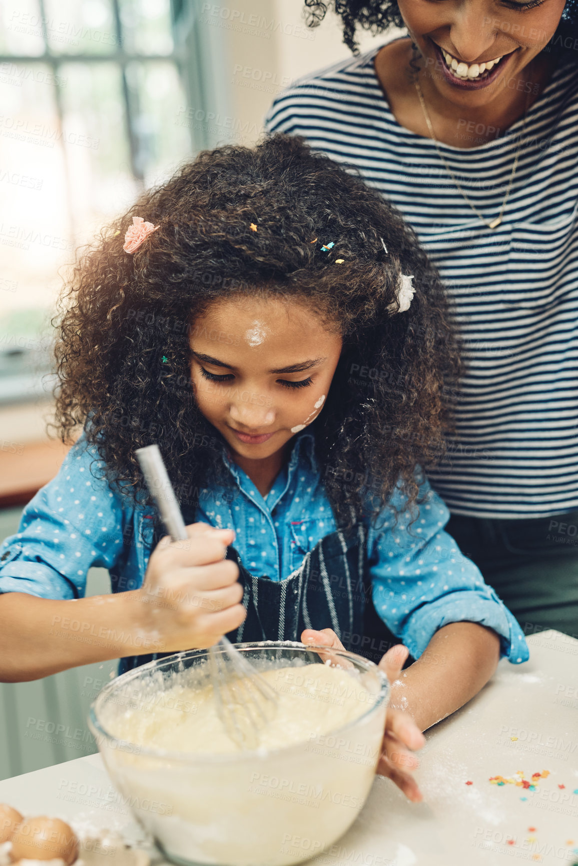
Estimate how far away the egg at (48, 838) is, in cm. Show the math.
Edge pixels: (11, 841), (77, 841)
Actual span ≈ 5.2 cm
Apparent span = 77 − 11 = 66 px
Focal length ≈ 740 px
Distance from the camera = focal length × actual span ÷ apparent span = 740 × 5.2 ÷ 66 = 58.3 cm
